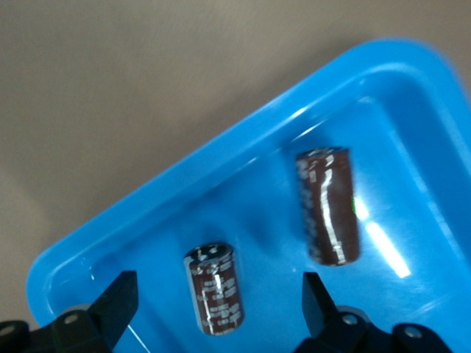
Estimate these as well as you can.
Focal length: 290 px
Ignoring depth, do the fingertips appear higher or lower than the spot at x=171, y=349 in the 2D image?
The fingertips are higher in the 2D image.

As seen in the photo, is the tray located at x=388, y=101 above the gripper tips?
Yes.

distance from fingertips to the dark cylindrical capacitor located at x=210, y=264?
approx 19 mm

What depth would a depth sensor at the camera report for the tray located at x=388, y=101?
Its depth is about 153 mm.

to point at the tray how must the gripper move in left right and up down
Shift it 92 mm to the right and 105 mm up.

